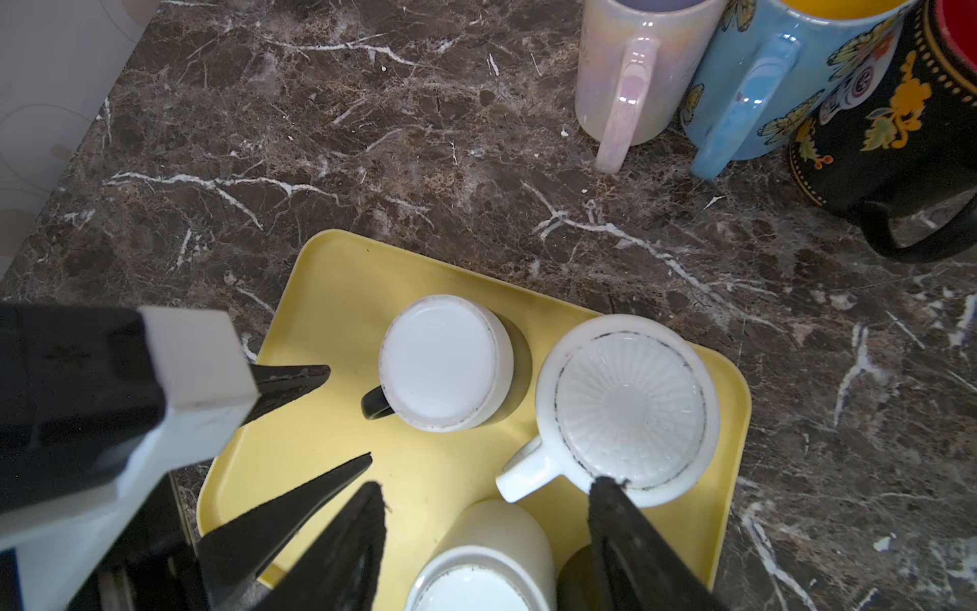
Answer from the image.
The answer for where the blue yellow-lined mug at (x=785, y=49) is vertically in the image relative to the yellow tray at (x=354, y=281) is up.
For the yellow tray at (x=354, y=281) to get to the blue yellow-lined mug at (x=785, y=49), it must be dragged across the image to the right.
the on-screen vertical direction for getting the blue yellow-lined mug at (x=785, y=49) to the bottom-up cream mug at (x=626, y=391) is down
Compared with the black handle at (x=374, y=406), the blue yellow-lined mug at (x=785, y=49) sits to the right in the photo.
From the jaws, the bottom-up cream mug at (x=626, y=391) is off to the right as seen in the photo.
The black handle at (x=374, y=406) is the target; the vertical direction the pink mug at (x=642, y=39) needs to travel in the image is down.
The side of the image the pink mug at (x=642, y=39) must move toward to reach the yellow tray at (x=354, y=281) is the left.
